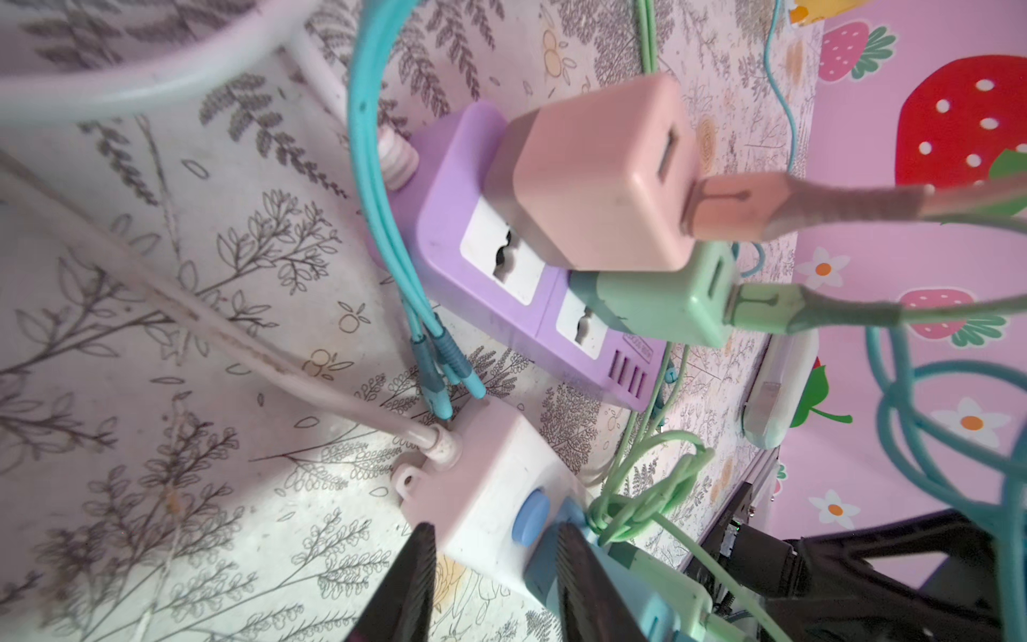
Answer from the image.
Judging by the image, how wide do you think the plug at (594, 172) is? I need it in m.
0.051 m

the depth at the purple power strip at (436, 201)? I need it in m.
0.094 m

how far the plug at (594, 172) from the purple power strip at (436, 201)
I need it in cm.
4.1 cm

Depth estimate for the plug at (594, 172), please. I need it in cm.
7.5 cm

